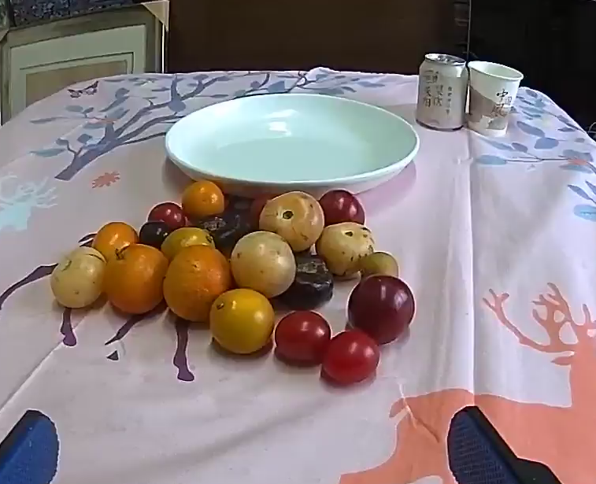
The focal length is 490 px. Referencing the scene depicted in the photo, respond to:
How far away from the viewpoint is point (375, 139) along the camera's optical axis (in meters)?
0.53

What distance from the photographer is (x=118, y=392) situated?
0.25 meters

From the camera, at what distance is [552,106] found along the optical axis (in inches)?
26.91

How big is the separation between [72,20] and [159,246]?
1.38 m

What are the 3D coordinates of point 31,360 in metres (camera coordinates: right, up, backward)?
(-0.167, -0.073, -0.265)

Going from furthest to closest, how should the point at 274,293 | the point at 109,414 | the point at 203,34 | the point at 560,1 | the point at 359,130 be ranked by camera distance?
the point at 203,34 → the point at 560,1 → the point at 359,130 → the point at 274,293 → the point at 109,414

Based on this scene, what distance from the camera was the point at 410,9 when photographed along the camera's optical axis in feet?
3.98

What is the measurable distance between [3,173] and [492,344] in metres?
0.53

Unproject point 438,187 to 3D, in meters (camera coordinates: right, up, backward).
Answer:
(0.138, 0.054, -0.459)

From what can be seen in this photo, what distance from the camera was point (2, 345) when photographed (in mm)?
275

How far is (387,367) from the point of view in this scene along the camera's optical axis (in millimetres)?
268

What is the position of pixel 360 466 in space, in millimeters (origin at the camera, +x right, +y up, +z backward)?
(31, -106, -212)

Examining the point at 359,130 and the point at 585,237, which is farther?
the point at 359,130

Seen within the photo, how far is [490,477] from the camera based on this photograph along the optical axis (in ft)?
0.28

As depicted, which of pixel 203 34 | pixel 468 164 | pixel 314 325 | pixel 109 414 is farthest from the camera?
pixel 203 34

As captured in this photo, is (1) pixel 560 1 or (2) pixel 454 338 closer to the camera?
(2) pixel 454 338

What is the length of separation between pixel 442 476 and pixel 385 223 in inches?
9.23

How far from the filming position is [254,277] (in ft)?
0.93

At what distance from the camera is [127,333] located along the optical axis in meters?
0.29

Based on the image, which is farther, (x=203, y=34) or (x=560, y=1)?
(x=203, y=34)

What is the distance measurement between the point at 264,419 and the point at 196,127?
1.233 feet

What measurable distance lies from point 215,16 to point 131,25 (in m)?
0.25

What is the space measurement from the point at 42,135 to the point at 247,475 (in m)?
0.56
